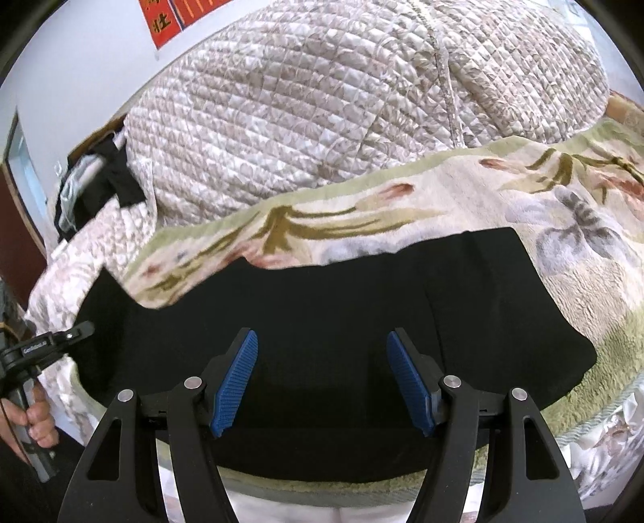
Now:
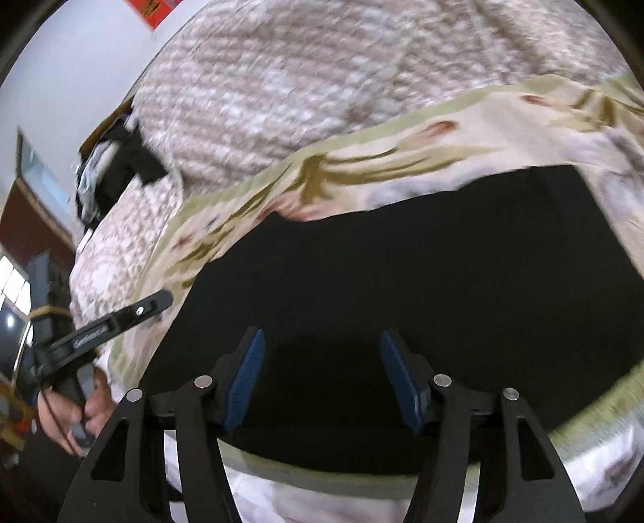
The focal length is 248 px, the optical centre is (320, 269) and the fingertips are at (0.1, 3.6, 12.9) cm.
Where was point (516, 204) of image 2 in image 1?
[451, 264]
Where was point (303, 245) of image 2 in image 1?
[264, 289]
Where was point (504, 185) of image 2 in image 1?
[439, 248]
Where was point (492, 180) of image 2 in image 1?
[428, 244]
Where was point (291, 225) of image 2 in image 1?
[253, 271]
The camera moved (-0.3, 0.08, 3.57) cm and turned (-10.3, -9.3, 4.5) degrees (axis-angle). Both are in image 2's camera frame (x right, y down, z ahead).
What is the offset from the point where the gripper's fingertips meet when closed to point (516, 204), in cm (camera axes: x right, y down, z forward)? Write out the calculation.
Same point in image 1: (451, 264)
Lens distortion: too large to triangulate
Depth by eye ~ 12.6 cm
Right of the camera ~ 13.4 cm
Down from the camera ~ -4.4 cm
From the fingertips = (right, down, depth) - fingertips = (13.4, -4.4, 12.6) - (0.1, 3.6, 12.9) = (13.3, -8.0, -0.3) cm
Between the fingers? no
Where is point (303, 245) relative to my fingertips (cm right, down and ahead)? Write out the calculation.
Same point in image 1: (264, 289)
Lens distortion: small
Without the rotation = (264, 289) rotated by (10.3, 9.3, -4.5) degrees = (305, 247)
Shift in x = 305 - 303 = 2 px, too small to triangulate
Depth by eye ~ 22.2 cm
Right of the camera = (x - centre x) * depth / focal length = (303 - 320) * 22.2 / 248 = -1.5 cm
Down from the camera = (y - centre y) * depth / focal length = (245 - 269) * 22.2 / 248 = -2.1 cm
From the fingertips = (right, down, depth) - fingertips = (-1.5, -2.1, 22.2) - (0.1, 3.6, 12.9) = (-1.6, -5.7, 9.3) cm
Between the fingers? no
